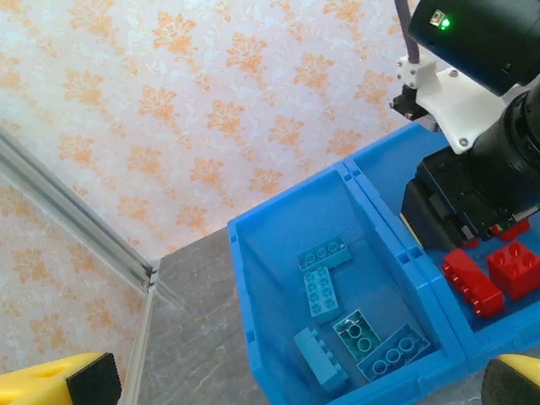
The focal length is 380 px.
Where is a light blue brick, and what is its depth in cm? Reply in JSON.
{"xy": [330, 374], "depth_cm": 34.5}
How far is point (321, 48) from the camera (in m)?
0.512
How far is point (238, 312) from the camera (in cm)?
50.2
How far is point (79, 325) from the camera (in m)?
0.539
